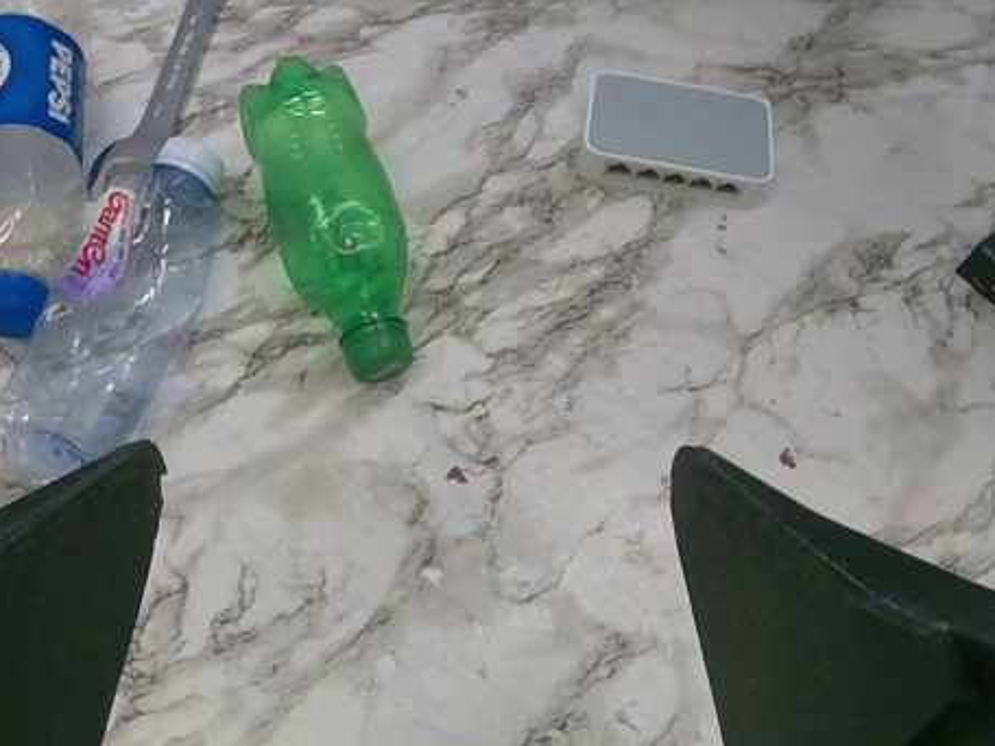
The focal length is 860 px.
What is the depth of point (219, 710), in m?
0.319
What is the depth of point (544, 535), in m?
0.365
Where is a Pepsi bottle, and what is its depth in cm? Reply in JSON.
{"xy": [22, 116], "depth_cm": 40.2}
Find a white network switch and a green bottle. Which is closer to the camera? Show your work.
White network switch: pixel (677, 127), depth ≈ 47.0 cm
Green bottle: pixel (321, 212), depth ≈ 38.7 cm
Depths: 38.7 < 47.0
Answer: green bottle
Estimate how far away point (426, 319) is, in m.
0.419
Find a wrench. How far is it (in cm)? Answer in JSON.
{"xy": [177, 57], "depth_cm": 50.3}
